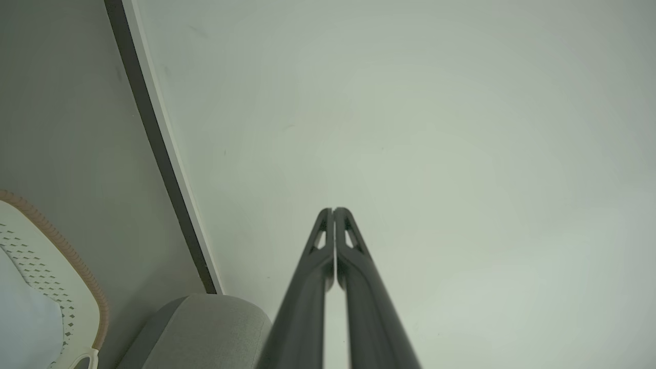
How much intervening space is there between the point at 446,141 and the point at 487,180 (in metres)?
0.172

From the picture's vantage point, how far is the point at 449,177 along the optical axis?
2.177ft

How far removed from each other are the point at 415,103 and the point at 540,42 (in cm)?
27.2

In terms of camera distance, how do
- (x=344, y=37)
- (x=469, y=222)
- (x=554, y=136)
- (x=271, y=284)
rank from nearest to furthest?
(x=344, y=37) < (x=554, y=136) < (x=469, y=222) < (x=271, y=284)

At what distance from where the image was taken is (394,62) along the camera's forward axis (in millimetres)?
531

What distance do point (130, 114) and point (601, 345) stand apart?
1.989 m

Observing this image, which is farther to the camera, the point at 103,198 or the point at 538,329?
the point at 538,329

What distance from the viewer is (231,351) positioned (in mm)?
542

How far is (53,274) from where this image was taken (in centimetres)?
33.4

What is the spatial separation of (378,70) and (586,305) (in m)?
1.190

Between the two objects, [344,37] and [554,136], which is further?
[554,136]

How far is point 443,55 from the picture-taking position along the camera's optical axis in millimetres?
520

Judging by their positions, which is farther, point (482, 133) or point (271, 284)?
point (271, 284)

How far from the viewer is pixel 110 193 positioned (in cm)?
53.6

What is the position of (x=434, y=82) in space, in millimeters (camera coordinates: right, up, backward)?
(233, 250, -548)

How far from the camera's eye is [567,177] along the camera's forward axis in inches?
25.28

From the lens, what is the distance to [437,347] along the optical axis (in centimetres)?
108.4

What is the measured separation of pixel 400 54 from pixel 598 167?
0.606m

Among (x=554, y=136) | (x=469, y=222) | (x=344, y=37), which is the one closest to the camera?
(x=344, y=37)

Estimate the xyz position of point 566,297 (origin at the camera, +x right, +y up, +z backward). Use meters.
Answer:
(0.882, -0.381, -0.888)

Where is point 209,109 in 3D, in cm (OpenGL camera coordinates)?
(-29.0, 20.9, -59.8)

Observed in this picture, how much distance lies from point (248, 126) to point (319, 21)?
28.2 centimetres

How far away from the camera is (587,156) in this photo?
608 mm
